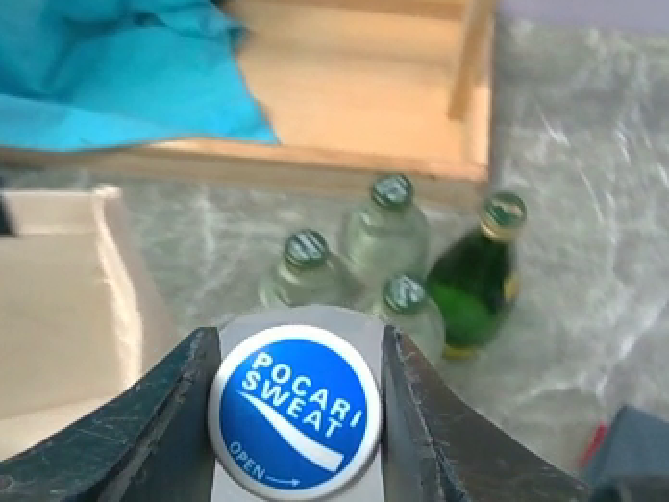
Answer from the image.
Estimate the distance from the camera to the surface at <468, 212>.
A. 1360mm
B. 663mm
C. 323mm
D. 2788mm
B

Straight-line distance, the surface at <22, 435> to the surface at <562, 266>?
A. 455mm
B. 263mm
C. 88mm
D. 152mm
A

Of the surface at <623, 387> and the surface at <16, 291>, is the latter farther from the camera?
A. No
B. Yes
A

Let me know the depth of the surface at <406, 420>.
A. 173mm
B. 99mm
B

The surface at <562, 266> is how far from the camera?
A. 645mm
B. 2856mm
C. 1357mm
A

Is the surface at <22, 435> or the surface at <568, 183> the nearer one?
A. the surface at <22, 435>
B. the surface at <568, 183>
A

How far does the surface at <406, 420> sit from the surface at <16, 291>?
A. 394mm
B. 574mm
A

